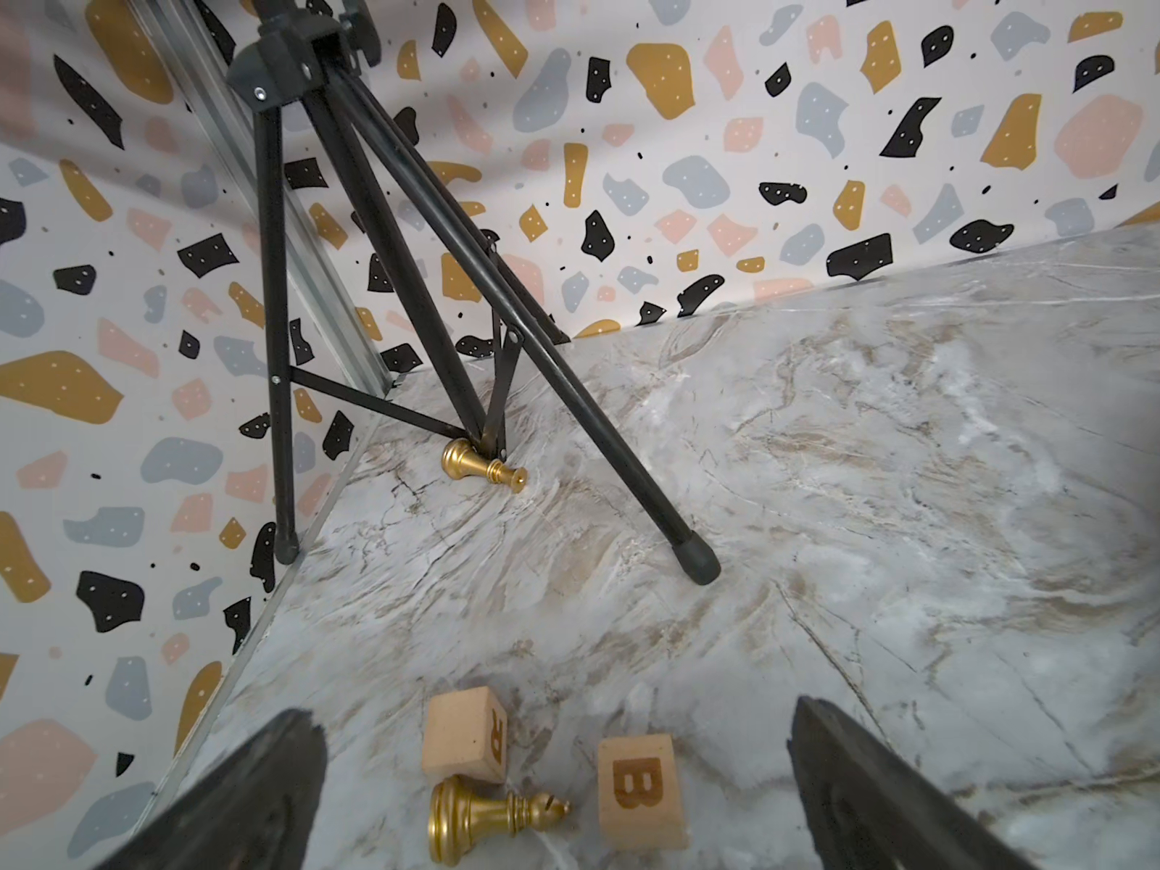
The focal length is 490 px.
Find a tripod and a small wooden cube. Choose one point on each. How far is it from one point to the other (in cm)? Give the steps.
Tripod: at (297, 61), depth ~ 21.5 cm
Small wooden cube: at (466, 720), depth ~ 21.5 cm
Offset in the image plane ~ 28.2 cm
Depth offset = 21.5 - 21.5 = 0.0 cm
Total distance = sqrt(offset in the image plane**2 + depth offset**2) = sqrt(28.2**2 + 0.0**2) = 28.2 cm
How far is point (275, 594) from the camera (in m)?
0.345
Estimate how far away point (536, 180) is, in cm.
43.5
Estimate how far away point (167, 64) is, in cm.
38.1
